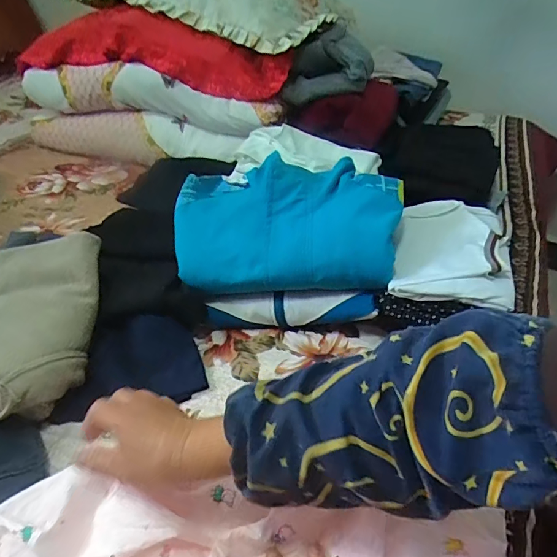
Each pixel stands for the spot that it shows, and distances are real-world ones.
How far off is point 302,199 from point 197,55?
499mm

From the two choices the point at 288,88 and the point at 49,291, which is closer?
the point at 49,291

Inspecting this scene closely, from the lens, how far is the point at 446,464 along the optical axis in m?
0.263

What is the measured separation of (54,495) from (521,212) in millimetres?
842

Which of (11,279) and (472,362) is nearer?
(472,362)

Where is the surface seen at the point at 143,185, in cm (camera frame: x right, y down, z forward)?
(-28.7, -19.8, 90.7)

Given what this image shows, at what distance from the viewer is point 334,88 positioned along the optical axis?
86.2cm

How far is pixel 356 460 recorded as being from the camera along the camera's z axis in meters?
0.281

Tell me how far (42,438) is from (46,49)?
3.033 ft

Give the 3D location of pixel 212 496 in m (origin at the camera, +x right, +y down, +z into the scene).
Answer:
(-0.062, 0.203, 0.397)

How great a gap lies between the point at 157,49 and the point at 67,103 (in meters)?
0.317

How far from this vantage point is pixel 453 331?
0.890 feet

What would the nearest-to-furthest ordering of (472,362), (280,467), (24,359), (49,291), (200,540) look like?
(472,362)
(280,467)
(200,540)
(24,359)
(49,291)

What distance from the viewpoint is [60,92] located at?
102.9 cm

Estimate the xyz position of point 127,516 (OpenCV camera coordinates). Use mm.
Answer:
(-128, 201, 360)

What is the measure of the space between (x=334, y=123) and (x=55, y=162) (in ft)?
2.333

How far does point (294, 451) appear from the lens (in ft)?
0.954

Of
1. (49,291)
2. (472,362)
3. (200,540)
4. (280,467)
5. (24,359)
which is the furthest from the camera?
(49,291)

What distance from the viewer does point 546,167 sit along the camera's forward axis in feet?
3.956

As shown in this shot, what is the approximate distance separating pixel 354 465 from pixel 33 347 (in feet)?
1.363

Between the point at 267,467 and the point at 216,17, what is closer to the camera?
the point at 267,467

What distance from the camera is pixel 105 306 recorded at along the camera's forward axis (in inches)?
24.75

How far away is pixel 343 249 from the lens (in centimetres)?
56.9
